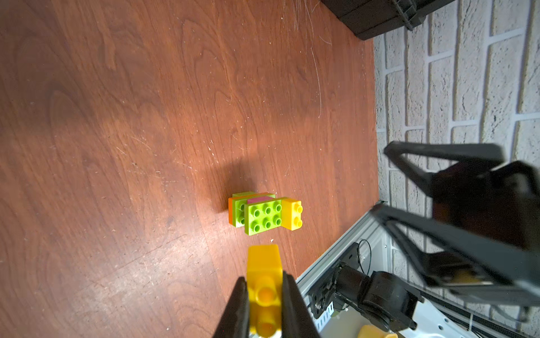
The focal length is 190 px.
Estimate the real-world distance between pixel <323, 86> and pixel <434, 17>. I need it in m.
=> About 0.330 meters
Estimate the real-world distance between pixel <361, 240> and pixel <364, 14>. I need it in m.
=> About 0.493 meters
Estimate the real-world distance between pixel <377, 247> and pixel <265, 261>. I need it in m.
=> About 0.649 meters
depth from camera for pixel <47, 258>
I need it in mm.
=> About 167 millimeters
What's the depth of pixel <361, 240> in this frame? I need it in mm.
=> About 526 millimeters
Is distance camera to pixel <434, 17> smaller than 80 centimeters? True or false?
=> True
